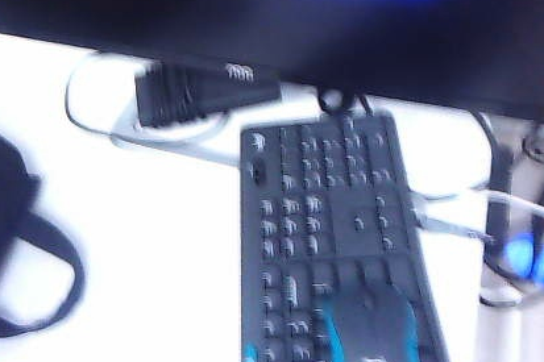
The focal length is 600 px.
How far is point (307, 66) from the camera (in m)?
0.48
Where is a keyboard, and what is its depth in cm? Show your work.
Location: (331, 248)
Endpoints: (242, 302), (425, 282)
Size in pixels = √((425 - 242)² + (302 - 282)²) = 184 px
Actual size ≈ 13.9 cm
Distance = focal length × actual size / size in pixels = 600 × 13.9 / 184 = 45.3 cm
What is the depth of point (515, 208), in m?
0.53
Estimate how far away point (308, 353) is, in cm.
42.8
